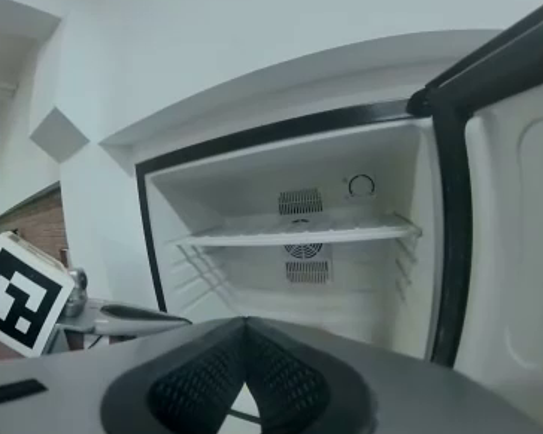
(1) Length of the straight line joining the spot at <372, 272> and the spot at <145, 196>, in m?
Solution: They're about 0.433 m apart.
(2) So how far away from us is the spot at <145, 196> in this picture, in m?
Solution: Estimated at 0.320 m.
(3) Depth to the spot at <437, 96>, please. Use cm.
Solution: 14.2 cm or so.
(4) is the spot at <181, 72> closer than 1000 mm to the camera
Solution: yes
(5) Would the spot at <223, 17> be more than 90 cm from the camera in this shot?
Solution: no
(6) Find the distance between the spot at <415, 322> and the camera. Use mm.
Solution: The camera is 255 mm from the spot at <415, 322>.
